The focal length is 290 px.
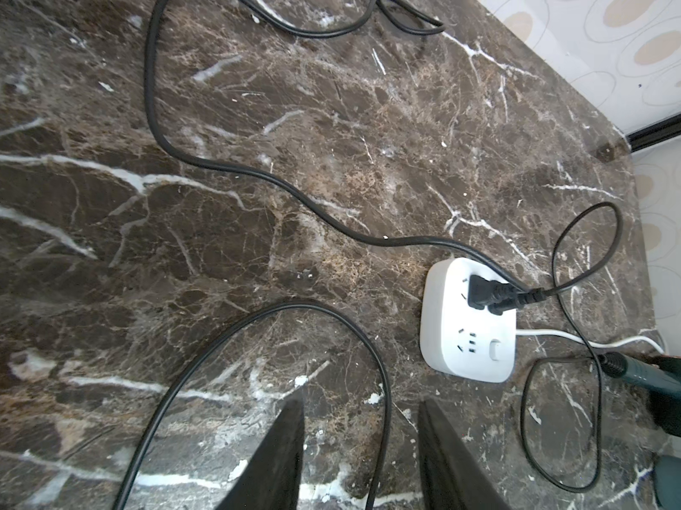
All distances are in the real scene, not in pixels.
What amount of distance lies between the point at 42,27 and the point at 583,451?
0.609m

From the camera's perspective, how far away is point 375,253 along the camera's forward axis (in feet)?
0.815

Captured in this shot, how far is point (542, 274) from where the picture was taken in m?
0.353

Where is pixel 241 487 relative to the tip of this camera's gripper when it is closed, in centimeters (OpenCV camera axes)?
(-2.8, -0.3, -3.2)

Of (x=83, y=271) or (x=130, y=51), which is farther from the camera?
(x=130, y=51)

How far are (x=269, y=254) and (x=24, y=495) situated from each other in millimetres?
157

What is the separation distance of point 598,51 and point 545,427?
577 millimetres

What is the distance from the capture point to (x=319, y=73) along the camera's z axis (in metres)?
0.252

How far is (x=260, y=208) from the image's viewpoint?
212 mm

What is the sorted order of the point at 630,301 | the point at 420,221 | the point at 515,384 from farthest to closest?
1. the point at 630,301
2. the point at 515,384
3. the point at 420,221

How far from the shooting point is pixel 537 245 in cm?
35.8

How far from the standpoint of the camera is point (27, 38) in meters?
0.171

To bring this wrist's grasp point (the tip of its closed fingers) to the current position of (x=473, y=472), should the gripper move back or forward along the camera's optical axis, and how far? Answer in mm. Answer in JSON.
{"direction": "back", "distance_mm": 32}

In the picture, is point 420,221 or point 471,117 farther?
point 471,117

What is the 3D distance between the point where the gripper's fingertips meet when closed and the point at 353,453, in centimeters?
14.6

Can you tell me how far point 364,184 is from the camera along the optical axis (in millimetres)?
255

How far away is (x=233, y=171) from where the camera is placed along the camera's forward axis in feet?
0.648

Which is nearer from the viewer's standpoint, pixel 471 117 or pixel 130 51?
pixel 130 51

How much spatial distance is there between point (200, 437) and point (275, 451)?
0.134 meters

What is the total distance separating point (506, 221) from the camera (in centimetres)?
33.8

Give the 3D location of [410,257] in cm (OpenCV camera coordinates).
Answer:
(6.6, 0.2, 26.5)

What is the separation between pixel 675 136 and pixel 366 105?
29.18 inches

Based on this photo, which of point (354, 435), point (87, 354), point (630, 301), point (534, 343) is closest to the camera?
point (87, 354)

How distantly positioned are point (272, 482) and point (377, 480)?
0.629 ft

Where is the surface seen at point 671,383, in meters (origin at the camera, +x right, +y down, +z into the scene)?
(0.487, 0.177, 0.387)

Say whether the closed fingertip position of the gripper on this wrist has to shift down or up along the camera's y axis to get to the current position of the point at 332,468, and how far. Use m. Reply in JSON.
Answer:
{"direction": "down", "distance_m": 0.092}

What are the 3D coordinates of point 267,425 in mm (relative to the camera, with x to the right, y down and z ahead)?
(-47, 104, 191)
